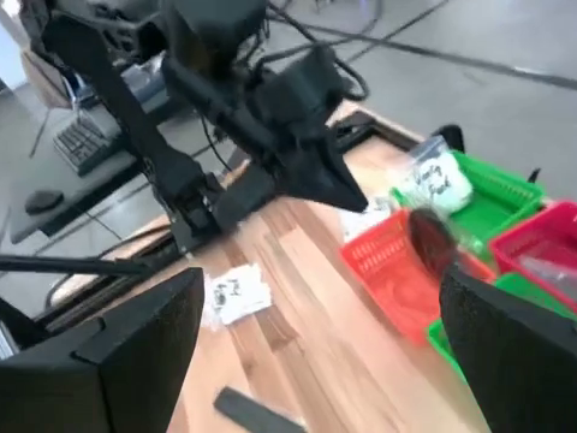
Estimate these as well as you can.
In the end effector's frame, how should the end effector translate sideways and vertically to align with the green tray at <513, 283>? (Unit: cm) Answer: right by 21.6, down by 14.0
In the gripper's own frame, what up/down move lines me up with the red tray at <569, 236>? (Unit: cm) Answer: down by 11.5
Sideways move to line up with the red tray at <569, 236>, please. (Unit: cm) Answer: right by 30.4
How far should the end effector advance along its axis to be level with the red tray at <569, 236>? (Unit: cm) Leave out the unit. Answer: 29.8
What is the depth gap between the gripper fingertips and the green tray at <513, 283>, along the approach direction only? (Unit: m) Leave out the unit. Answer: 0.240
